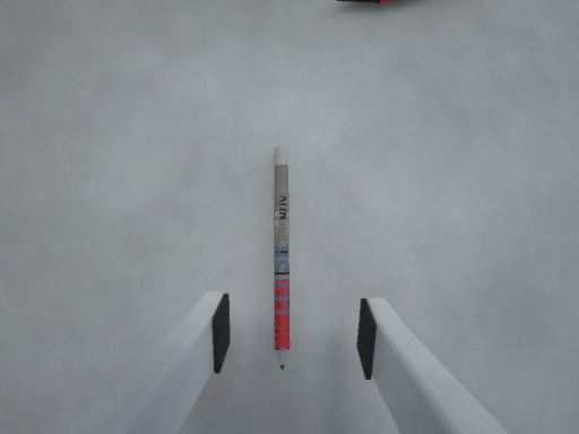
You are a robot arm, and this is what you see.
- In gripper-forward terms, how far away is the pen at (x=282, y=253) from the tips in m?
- About 0.053 m.
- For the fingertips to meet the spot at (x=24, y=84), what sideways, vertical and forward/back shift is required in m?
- Left by 0.161 m, up by 0.099 m and forward by 0.087 m.
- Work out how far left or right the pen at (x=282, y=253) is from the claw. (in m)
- Left by 0.007 m.
